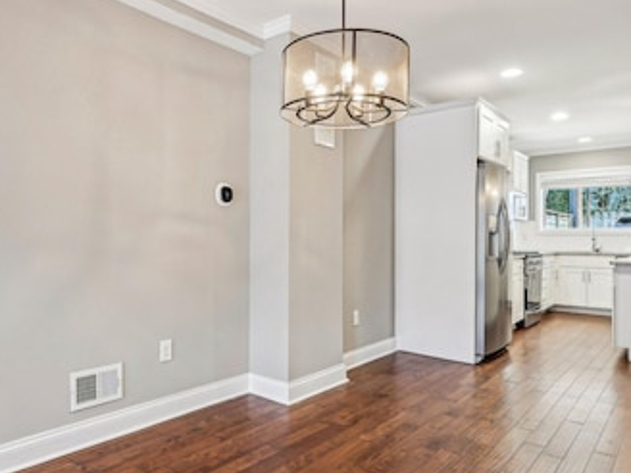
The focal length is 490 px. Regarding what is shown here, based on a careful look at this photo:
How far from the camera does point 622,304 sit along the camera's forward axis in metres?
4.97

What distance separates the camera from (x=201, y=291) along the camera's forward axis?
128 inches

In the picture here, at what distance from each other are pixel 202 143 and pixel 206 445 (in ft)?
6.23

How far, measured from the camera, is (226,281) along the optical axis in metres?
3.44

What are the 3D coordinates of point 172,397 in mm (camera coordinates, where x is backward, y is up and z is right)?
(-3055, -1034, -944)

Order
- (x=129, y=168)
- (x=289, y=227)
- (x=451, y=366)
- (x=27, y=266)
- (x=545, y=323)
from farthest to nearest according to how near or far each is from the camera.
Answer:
(x=545, y=323) > (x=451, y=366) > (x=289, y=227) > (x=129, y=168) > (x=27, y=266)

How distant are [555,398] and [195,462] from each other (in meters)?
2.68

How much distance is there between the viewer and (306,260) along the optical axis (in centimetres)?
360

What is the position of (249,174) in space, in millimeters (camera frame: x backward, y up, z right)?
(-3591, 467, -523)

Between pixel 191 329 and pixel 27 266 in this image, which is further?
pixel 191 329

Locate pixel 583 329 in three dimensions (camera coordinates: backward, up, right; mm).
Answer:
(-6564, -1172, 3304)

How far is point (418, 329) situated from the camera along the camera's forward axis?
5.08 metres

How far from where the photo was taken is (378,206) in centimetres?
494

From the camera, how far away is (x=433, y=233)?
4.98m

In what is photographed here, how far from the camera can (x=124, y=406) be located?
2794 mm

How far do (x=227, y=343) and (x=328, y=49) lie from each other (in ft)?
7.17

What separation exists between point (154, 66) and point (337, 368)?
2.60 metres

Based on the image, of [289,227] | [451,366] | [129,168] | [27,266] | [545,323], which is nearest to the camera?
[27,266]

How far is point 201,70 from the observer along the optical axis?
3.24m

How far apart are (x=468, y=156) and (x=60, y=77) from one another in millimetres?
3599

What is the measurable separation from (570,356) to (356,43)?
14.1 ft

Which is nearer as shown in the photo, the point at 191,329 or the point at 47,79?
the point at 47,79

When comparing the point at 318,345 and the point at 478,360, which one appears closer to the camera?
the point at 318,345
